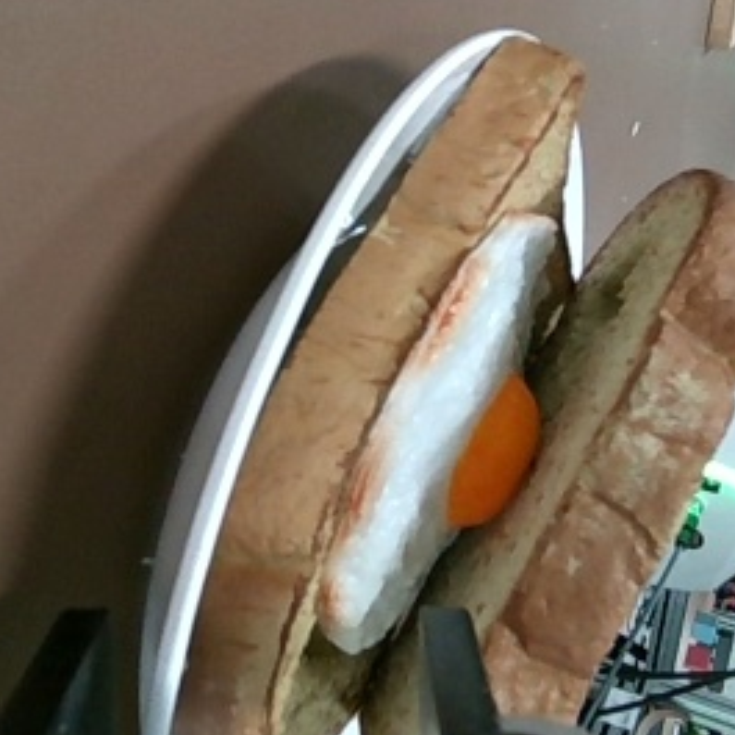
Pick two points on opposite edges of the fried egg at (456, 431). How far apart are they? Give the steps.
Physical size ≈ 9.1 cm
Opposite edges: (353, 651), (555, 225)
Size in pixels = √((555 − 353)² + (651 − 225)²) = 471 px
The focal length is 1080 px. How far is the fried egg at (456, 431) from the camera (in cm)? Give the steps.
Depth = focal length × physical size ÷ size in pixels = 1080 × 9.1 ÷ 471 = 20.9 cm
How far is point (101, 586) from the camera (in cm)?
17.8
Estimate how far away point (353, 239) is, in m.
0.194
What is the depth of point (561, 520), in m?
0.178
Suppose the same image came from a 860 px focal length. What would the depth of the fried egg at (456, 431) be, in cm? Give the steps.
Depth = focal length × physical size ÷ size in pixels = 860 × 9.1 ÷ 471 = 16.6 cm
